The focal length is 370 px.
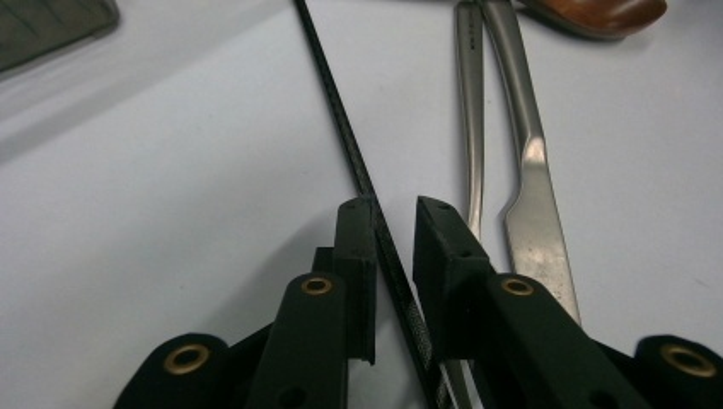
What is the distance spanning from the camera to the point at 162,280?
0.357 ft

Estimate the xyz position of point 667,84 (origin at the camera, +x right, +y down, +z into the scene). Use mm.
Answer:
(158, -62, 189)

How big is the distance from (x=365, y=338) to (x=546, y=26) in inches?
7.63

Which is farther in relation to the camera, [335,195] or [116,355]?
[335,195]

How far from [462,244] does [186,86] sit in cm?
12.0

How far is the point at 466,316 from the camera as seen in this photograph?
76mm

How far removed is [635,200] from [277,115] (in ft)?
0.49

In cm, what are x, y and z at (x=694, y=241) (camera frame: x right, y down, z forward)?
(13.5, 1.5, 14.8)

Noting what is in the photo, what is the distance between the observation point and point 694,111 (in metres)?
0.18

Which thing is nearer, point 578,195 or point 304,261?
point 304,261

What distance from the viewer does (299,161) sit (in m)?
0.13

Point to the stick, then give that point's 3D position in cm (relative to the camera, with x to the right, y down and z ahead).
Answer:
(341,128), at (-0.8, -2.9, 14.2)

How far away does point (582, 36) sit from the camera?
19.5 centimetres

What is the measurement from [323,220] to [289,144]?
0.03 meters

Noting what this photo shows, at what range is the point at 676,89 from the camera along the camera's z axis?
0.19 m

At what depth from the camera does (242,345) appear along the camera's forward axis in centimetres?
6.5

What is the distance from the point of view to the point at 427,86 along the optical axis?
160 mm

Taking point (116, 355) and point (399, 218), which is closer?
point (116, 355)
